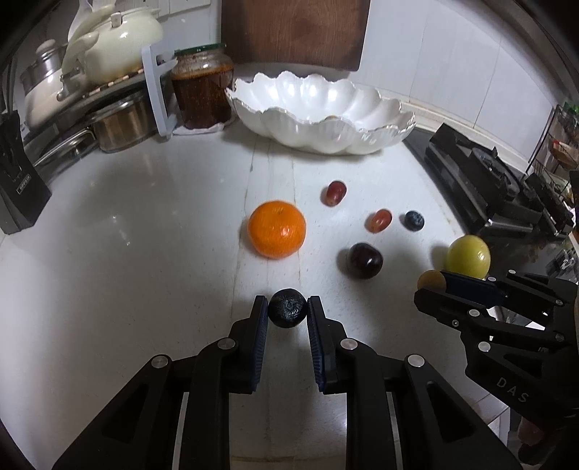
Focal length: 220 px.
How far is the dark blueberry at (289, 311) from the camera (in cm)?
12.2
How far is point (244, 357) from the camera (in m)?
0.07
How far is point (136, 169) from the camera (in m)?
0.25
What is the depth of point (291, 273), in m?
0.17
